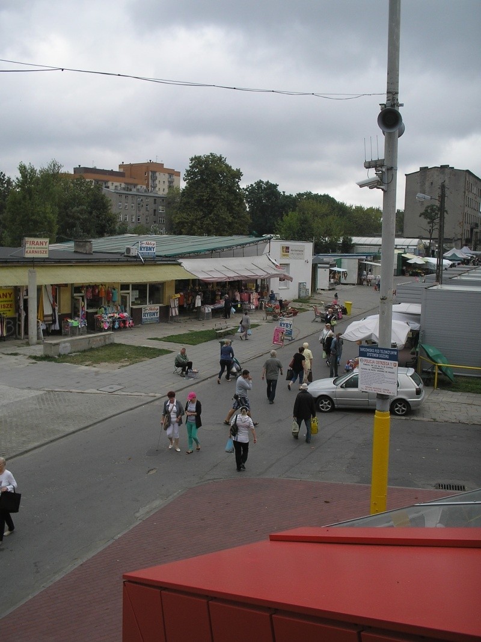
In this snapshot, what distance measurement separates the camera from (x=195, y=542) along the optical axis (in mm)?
8922

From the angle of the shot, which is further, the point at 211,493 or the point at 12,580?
the point at 211,493

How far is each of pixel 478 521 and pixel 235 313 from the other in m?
33.7

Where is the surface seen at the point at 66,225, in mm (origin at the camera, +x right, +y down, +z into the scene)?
(-20583, -11305, 69875)

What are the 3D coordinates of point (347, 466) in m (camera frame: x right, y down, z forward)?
(2.25, 3.05, 12.41)

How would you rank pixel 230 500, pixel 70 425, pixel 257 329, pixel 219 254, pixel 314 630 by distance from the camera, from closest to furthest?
1. pixel 314 630
2. pixel 230 500
3. pixel 70 425
4. pixel 257 329
5. pixel 219 254

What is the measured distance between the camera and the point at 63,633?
6719 mm

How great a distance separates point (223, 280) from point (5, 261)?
13780 mm

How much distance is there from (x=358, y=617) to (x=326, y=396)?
1443 centimetres

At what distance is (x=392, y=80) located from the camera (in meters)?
8.20

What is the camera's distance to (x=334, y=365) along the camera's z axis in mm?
21156

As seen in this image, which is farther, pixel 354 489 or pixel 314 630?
pixel 354 489

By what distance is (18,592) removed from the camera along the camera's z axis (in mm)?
7660

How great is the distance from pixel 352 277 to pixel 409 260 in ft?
29.7

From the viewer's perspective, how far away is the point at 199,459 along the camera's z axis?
12844mm

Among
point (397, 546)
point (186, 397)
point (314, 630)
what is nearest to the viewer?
point (314, 630)

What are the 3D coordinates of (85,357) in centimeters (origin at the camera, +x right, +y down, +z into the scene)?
(-600, 140, 2289)

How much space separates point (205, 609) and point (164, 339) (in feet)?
79.6

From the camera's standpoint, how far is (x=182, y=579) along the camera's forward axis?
3.40 metres

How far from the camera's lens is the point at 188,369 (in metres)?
20.7

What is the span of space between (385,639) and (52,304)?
25469mm

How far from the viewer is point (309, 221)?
246ft

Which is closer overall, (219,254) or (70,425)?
(70,425)
